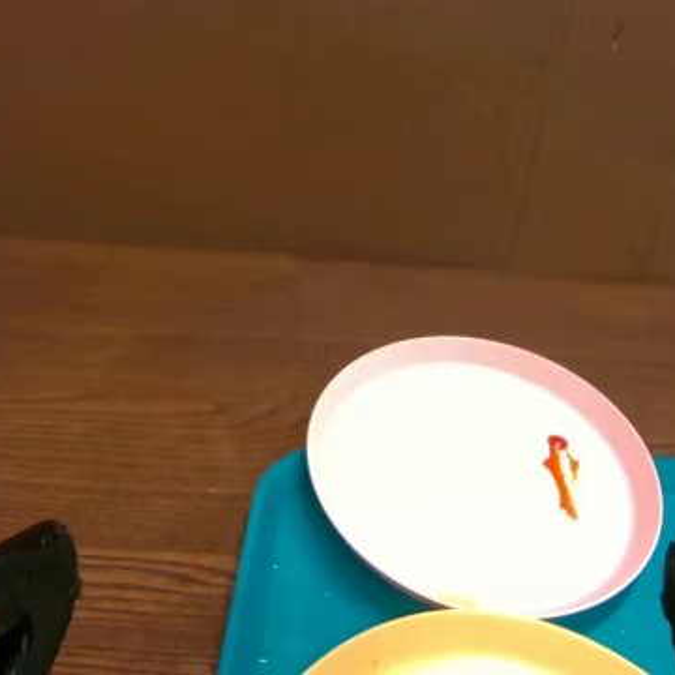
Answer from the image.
In this image, is the yellow plate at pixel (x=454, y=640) less than 300 millimeters from the tips of the fingers?
a: Yes b: No
-> a: Yes
